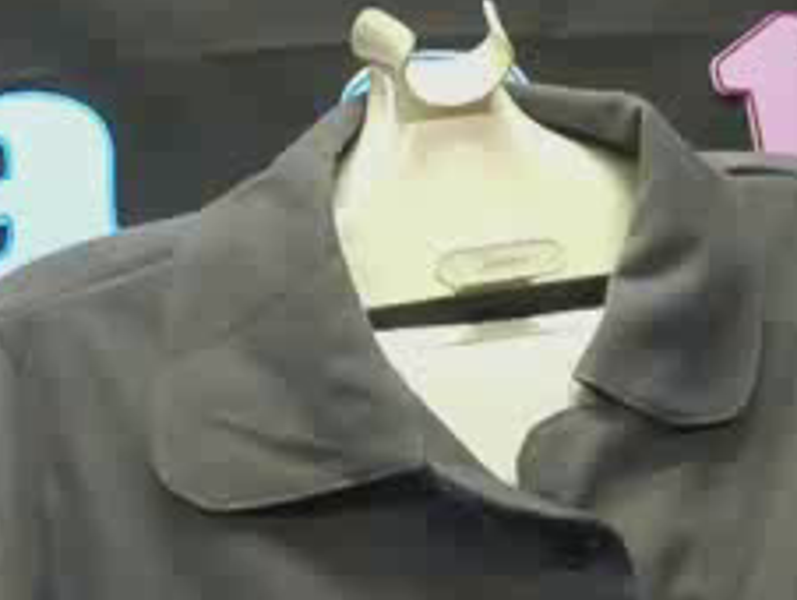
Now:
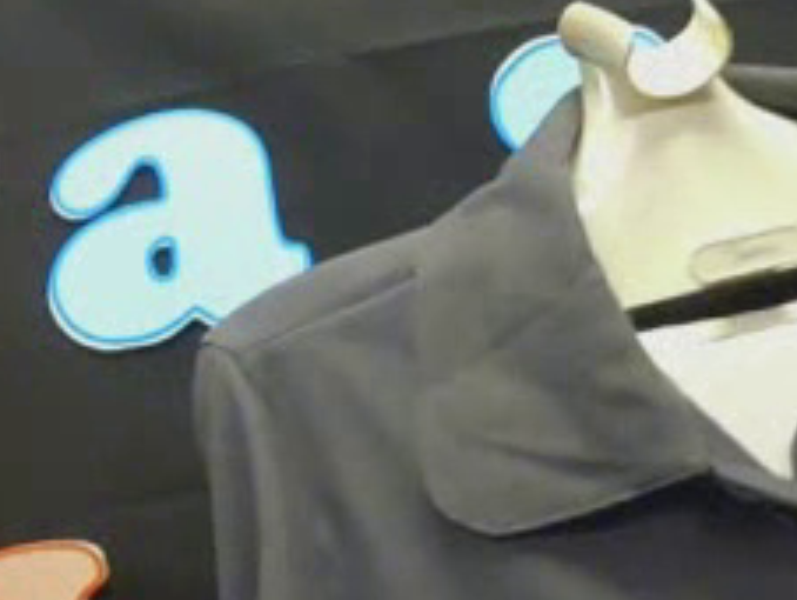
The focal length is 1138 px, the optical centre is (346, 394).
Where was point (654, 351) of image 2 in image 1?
[390, 348]
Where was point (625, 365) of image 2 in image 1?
[356, 358]
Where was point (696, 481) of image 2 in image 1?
[412, 477]
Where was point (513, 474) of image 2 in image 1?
[236, 454]
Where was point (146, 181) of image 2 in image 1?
out of view
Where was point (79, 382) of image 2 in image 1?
out of view
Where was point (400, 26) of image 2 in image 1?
[259, 30]
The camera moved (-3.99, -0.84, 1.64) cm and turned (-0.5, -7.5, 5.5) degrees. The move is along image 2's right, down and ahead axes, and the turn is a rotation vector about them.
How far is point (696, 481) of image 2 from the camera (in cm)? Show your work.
Same point in image 1: (412, 477)
Lens distortion: too large to triangulate
Depth ≈ 35.9 cm
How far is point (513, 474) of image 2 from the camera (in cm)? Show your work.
Same point in image 1: (236, 454)
Lens distortion: too large to triangulate
Depth ≈ 37.2 cm
